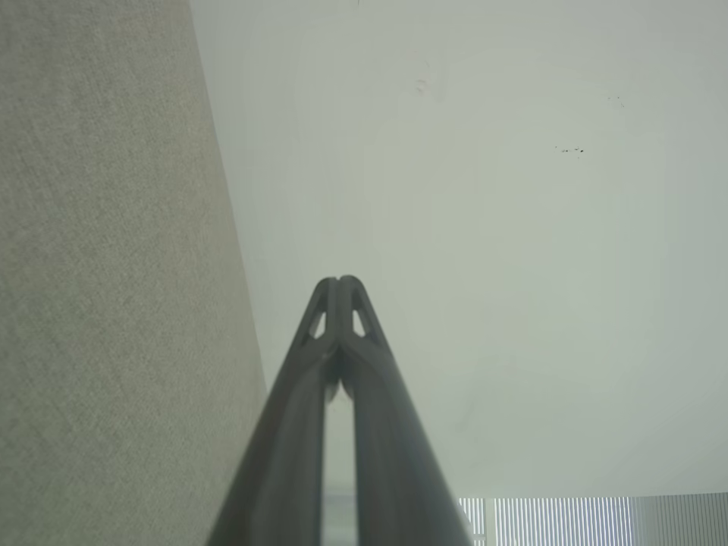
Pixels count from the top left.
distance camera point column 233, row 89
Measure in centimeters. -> 53.4
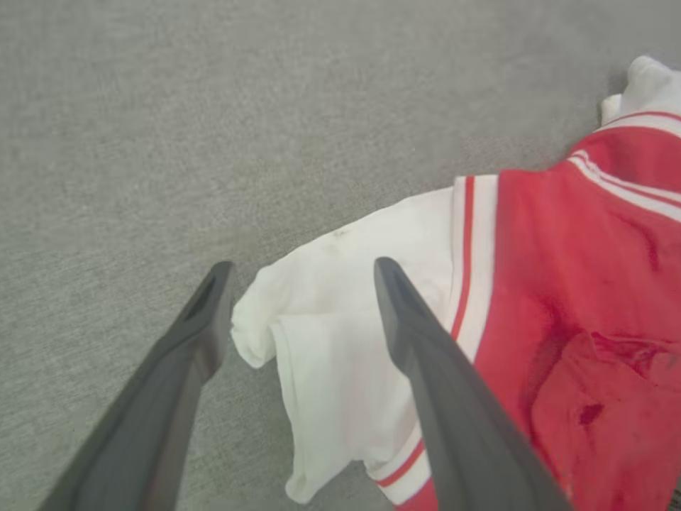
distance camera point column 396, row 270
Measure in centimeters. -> 9.7
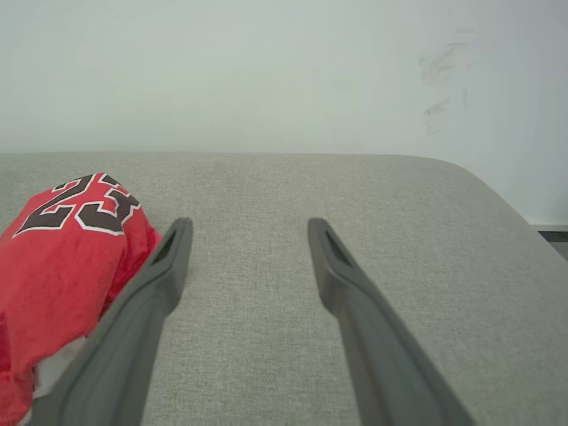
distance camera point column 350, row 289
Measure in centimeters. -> 8.1
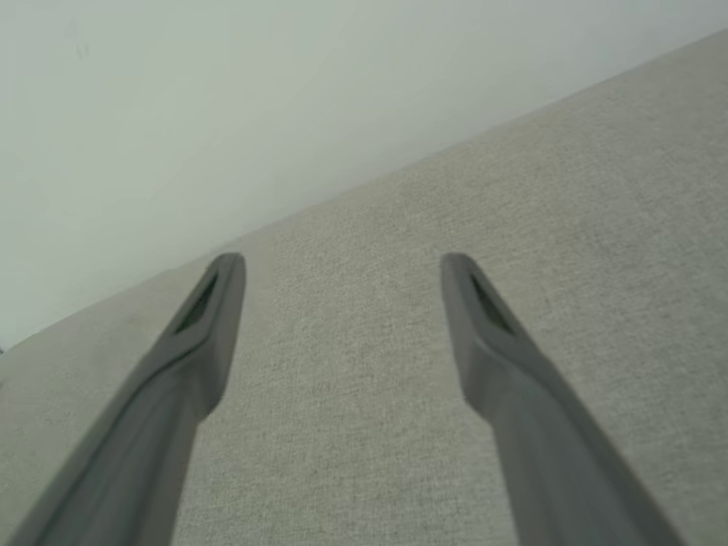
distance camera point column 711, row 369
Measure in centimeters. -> 20.5
